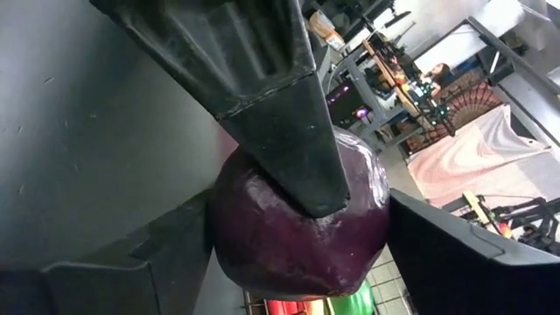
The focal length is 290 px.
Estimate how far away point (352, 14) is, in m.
4.86
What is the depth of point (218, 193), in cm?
8.9
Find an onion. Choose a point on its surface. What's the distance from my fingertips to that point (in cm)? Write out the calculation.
Where the fingertips would meet: pixel (306, 204), depth ≈ 10.9 cm
Onion: pixel (296, 257), depth ≈ 8.1 cm
Ahead = object depth - fingertip depth = 8.1 - 10.9 = -2.8 cm
Right of the fingertips ≈ -0.5 cm
Down from the fingertips ≈ 1.1 cm
Distance = sqrt(ahead^2 + right^2 + down^2) = sqrt((-2.8)^2 + (-0.5)^2 + 1.1^2) = 3.0 cm
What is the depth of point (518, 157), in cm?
360.6
